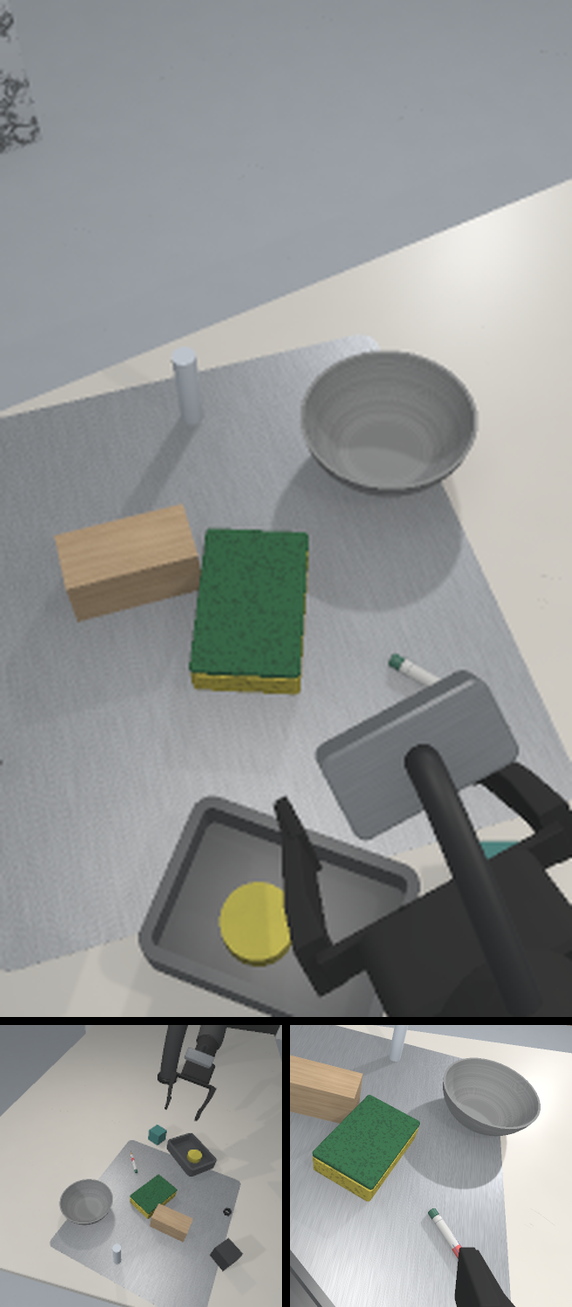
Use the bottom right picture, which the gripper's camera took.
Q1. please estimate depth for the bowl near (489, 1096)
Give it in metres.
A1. 0.474m

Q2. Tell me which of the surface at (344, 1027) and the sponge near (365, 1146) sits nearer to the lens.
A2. The sponge near (365, 1146)

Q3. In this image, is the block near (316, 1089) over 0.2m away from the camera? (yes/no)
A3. Yes

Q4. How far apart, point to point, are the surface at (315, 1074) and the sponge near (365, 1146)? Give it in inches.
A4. 4.3in

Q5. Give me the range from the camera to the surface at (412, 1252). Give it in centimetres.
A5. 30.8cm

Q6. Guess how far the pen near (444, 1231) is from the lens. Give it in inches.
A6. 12.7in

